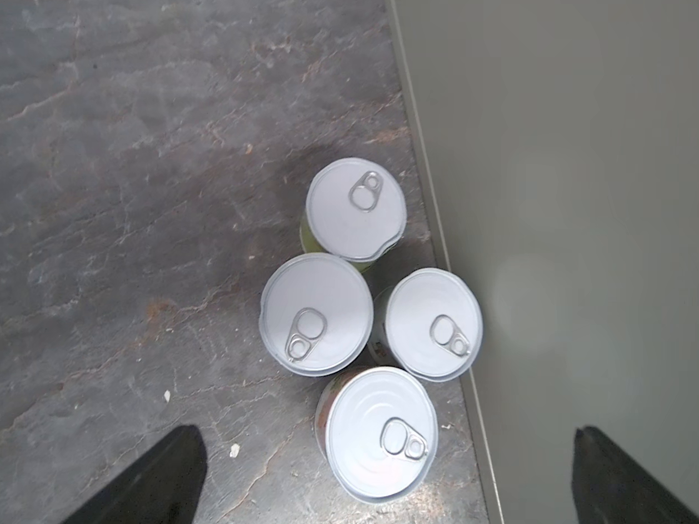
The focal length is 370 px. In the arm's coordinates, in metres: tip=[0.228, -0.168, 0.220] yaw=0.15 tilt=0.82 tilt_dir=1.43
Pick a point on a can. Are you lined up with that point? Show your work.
Can: at (315, 316)
Going straight down, the gripper lands at: (299, 394)
Gap right in the image ≈ 0.002 m
Gap up in the image ≈ 0.048 m
Image right, in the arm's axes = (cos(yaw), sin(yaw)) = (cos(0.15), sin(0.15)) = (0.989, 0.149)
Image up, in the arm's axes = (-sin(yaw), cos(yaw)) = (-0.149, 0.989)
Move = gap right * image right + gap up * image up = 0.002 * (0.989, 0.149) + 0.048 * (-0.149, 0.989) = (-0.005, 0.048) m
Goal = tip + move = (0.228, -0.168) + (-0.005, 0.048) = (0.223, -0.120) m
Length of the move = sqrt((-0.005)^2 + 0.048^2) = 0.048 m
Lined up (within 0.02 m)? 0.048 >= 0.02, so no
